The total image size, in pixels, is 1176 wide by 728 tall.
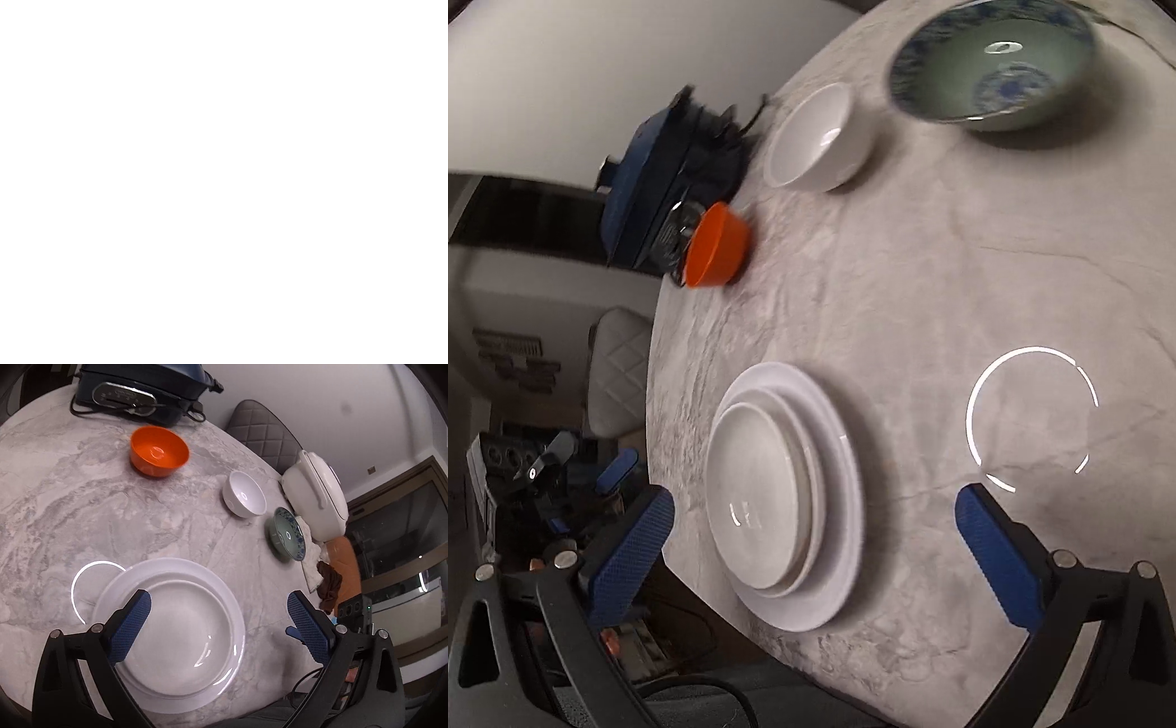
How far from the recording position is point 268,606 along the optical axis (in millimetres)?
350

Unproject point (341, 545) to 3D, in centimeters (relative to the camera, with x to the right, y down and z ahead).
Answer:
(66.5, 0.3, 77.8)

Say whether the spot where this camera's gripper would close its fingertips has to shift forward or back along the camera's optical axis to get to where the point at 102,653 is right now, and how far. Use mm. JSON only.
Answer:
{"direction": "back", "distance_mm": 82}

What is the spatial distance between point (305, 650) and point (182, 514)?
0.489m

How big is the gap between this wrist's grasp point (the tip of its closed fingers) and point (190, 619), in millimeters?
126

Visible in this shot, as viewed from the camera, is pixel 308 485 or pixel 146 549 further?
pixel 308 485

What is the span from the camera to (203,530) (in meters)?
0.309

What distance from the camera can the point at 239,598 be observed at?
308mm

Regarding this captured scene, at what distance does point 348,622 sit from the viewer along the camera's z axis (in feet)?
0.725

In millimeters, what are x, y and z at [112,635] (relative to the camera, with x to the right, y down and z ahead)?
(-51, 43, 62)

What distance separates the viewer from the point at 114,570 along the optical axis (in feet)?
0.631

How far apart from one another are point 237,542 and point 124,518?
0.222 m

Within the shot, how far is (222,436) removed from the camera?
48.8cm

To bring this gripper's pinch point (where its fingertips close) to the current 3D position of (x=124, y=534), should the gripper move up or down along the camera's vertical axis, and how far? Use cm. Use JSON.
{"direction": "up", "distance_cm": 4.9}

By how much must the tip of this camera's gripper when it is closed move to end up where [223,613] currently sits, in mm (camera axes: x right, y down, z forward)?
(6, 61, 99)

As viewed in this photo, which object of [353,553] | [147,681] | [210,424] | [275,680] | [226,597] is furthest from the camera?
[353,553]

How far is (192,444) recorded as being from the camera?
37.8cm

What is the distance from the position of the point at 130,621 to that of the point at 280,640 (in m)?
0.369

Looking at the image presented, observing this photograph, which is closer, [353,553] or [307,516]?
[307,516]

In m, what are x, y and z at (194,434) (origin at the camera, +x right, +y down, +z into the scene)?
(-0.067, -0.301, 0.403)

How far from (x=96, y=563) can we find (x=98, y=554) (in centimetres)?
1.1

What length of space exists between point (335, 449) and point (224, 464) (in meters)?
1.015

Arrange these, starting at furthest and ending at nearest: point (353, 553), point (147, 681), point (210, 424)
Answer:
point (353, 553) > point (210, 424) > point (147, 681)

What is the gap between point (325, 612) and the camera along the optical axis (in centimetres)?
52.5

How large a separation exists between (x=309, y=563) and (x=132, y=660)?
547 millimetres

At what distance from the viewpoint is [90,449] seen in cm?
20.6
